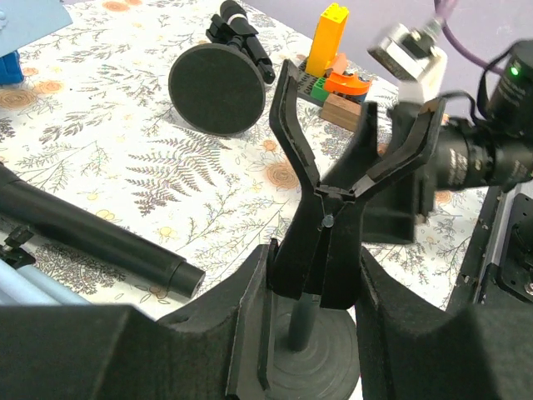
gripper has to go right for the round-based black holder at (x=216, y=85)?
no
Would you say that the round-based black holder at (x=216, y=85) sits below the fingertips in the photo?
No.
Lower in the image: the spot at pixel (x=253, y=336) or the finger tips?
In the image, the spot at pixel (x=253, y=336) appears lower than the finger tips.
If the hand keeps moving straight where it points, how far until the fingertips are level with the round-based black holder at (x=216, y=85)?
To be level with the round-based black holder at (x=216, y=85), the gripper must still advance 28.5 centimeters.
